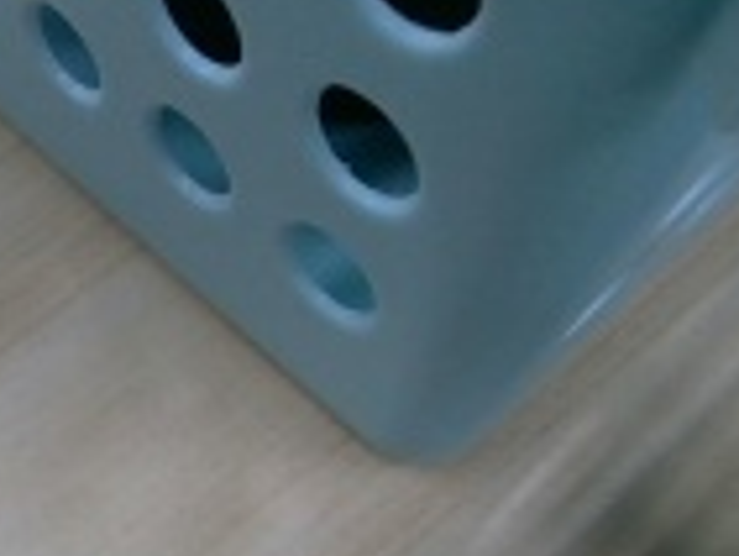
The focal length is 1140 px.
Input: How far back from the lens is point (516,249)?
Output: Close to 9.6 cm.
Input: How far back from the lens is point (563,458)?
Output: Close to 13.3 cm.
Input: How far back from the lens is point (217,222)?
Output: Close to 12.1 cm.
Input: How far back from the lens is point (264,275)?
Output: Close to 12.1 cm.
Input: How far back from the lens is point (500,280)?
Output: Close to 10.0 cm.
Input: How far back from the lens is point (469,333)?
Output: Close to 10.5 cm.
